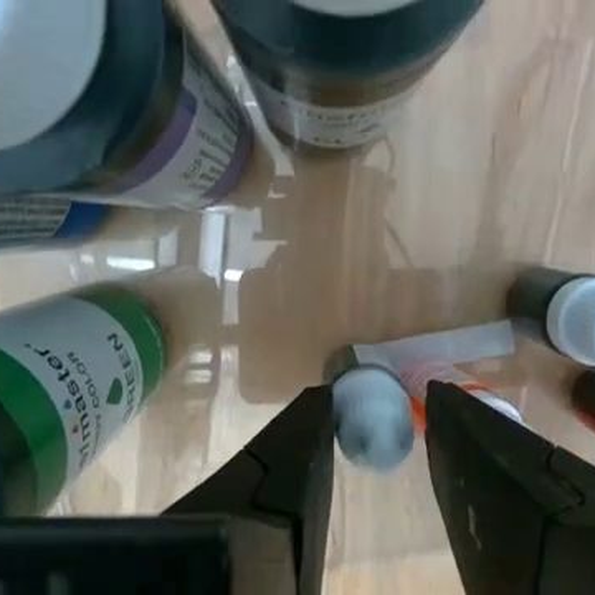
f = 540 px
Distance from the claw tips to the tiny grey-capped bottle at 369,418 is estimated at 0.014 m.
